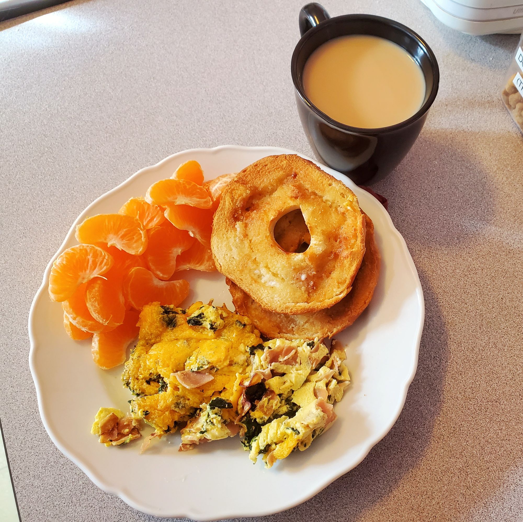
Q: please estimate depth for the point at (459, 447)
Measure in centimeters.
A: 45.7
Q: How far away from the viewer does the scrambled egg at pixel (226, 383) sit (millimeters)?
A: 449
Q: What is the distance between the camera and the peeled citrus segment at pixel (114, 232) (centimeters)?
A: 46.9
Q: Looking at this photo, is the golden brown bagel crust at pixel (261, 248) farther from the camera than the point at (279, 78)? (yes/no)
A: No
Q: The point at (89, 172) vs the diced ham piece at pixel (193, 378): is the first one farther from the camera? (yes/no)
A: Yes
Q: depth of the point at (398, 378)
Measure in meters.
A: 0.441
